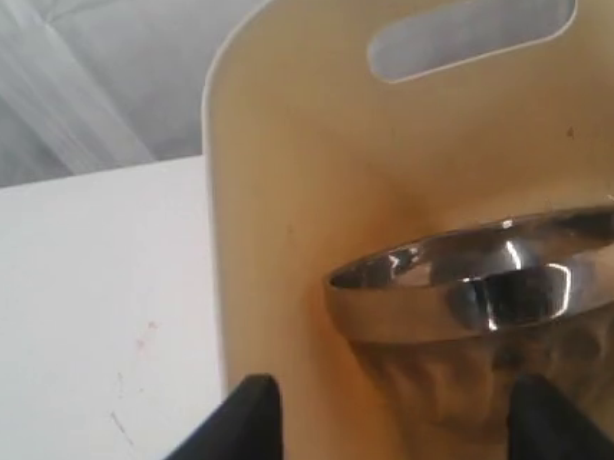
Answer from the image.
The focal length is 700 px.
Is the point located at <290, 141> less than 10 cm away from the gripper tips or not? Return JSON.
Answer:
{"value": false}
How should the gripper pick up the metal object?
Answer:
Pinch its rim gently
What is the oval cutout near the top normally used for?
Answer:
Carrying the container by hand
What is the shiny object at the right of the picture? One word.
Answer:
Bowl
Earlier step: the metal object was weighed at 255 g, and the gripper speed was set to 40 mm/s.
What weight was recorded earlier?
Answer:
The recorded weight was 255 g.
